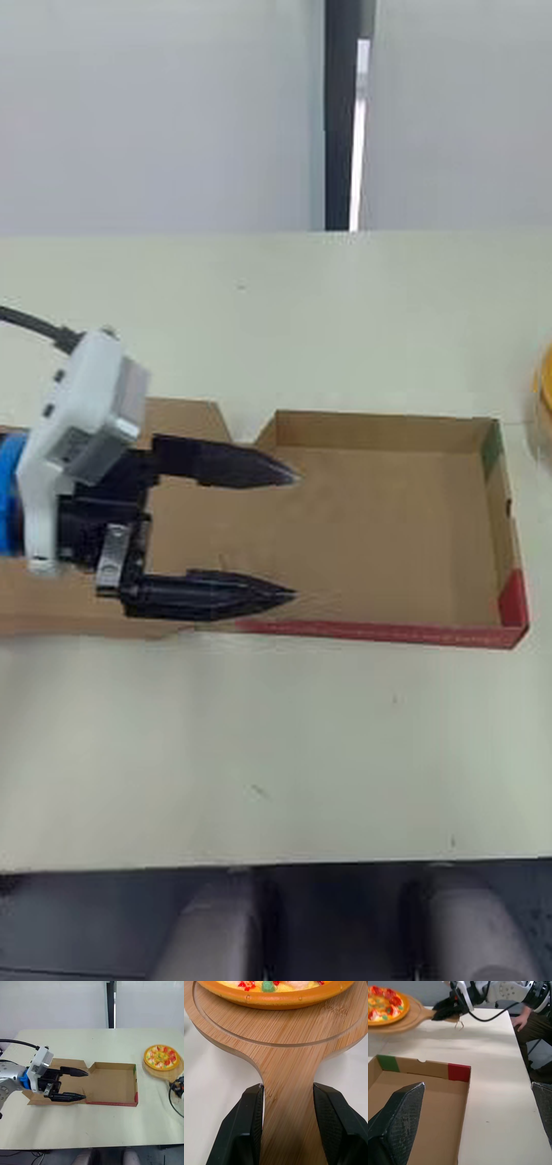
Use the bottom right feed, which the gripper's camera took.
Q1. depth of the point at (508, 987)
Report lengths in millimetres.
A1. 348 mm.

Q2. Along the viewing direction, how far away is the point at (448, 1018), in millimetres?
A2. 426 mm.

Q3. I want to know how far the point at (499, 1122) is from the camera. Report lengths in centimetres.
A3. 28.6 cm.

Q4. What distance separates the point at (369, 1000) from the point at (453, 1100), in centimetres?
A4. 31.7 cm.

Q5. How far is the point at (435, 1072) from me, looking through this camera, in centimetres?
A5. 34.9 cm.

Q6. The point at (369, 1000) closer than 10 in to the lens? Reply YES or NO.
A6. NO.

